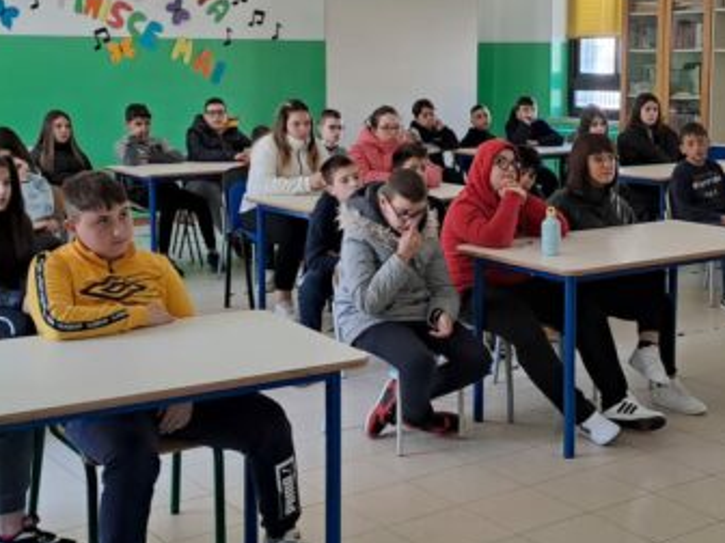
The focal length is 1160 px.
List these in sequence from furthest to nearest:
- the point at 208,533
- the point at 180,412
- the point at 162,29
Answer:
1. the point at 162,29
2. the point at 208,533
3. the point at 180,412

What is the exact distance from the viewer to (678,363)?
5.22m

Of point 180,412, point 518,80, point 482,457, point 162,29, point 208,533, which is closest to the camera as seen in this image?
point 180,412

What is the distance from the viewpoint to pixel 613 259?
4164 mm

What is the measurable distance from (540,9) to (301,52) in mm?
2333

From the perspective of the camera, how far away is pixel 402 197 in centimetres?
400

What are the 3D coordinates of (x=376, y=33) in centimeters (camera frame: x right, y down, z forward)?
(12, -205, 989)

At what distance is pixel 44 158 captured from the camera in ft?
24.3

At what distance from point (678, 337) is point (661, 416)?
154 cm

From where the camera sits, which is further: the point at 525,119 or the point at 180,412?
the point at 525,119

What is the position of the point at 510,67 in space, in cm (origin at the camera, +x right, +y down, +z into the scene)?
(140, -193, 1082)

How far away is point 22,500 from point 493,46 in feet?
27.6

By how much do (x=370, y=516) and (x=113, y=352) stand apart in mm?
1117

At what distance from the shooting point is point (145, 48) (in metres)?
9.03

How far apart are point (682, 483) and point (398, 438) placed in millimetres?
995

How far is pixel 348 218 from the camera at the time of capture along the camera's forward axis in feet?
13.6

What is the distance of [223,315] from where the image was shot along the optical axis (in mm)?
3247

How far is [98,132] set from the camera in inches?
353

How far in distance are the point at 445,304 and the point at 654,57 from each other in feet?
18.4

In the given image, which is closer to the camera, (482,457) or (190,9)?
(482,457)

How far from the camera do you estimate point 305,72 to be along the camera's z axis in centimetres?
981

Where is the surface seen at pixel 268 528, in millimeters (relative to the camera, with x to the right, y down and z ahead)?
(-243, 676, 3149)
